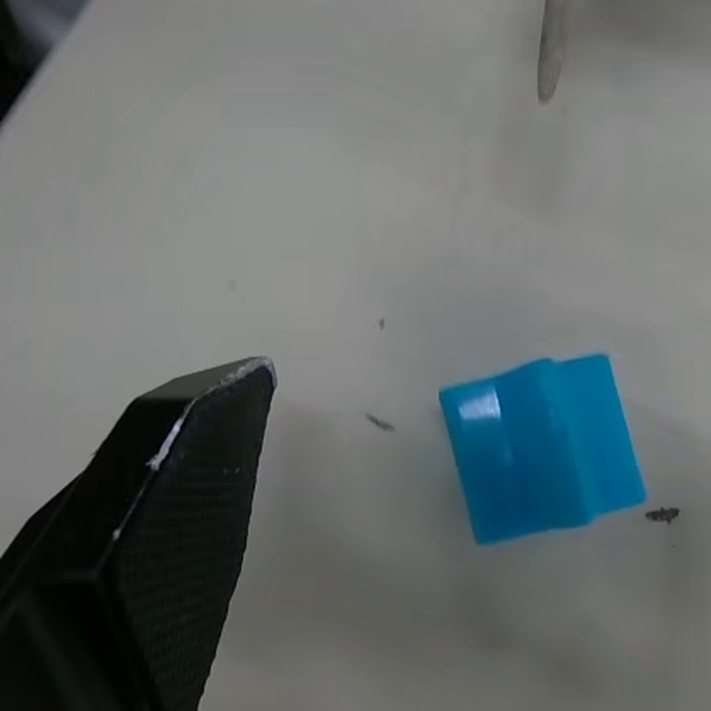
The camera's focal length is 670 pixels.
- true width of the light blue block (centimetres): 3
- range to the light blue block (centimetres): 11
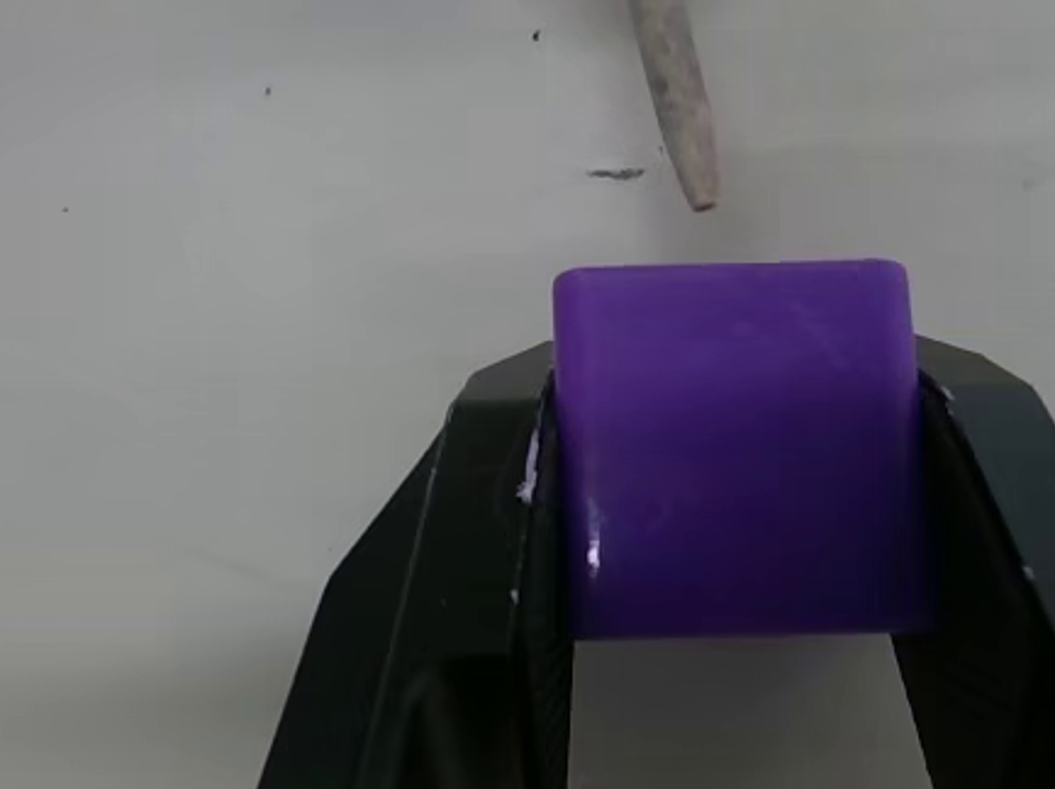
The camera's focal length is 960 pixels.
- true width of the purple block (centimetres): 3
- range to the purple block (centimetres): 7
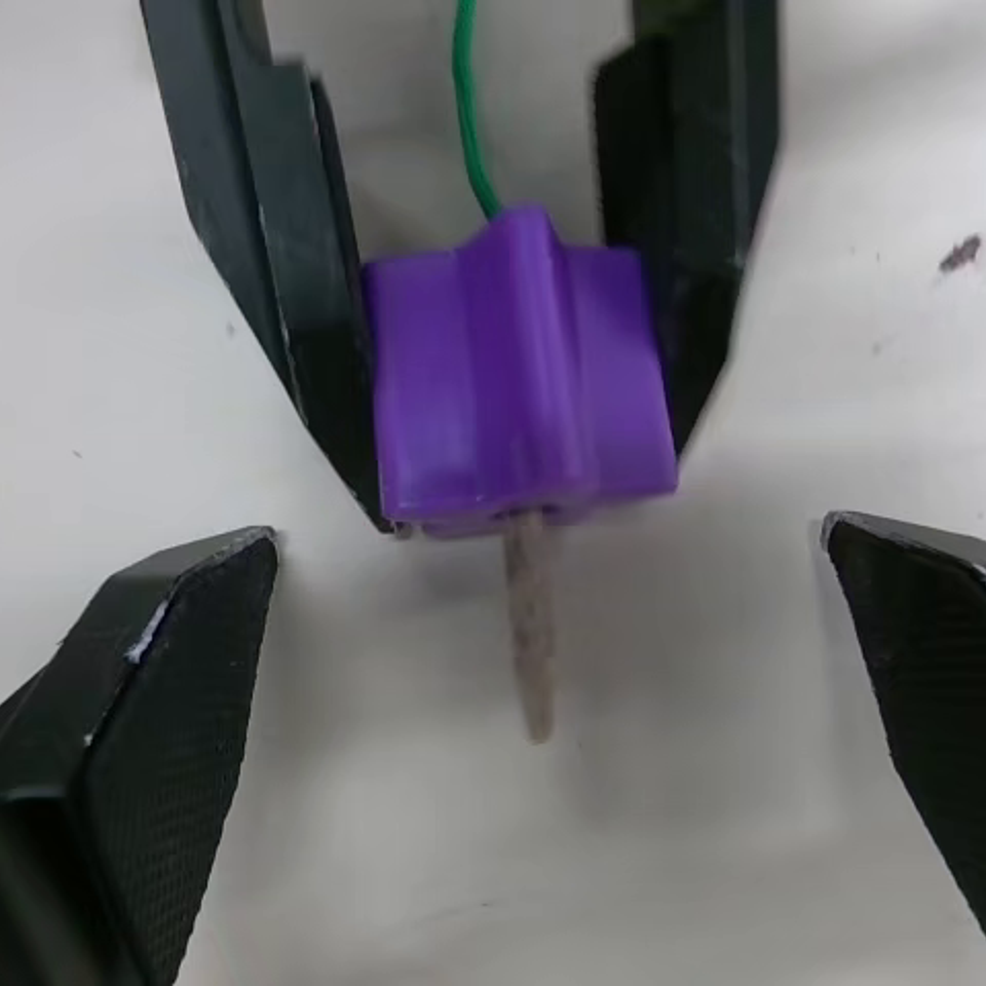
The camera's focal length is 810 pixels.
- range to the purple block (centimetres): 8
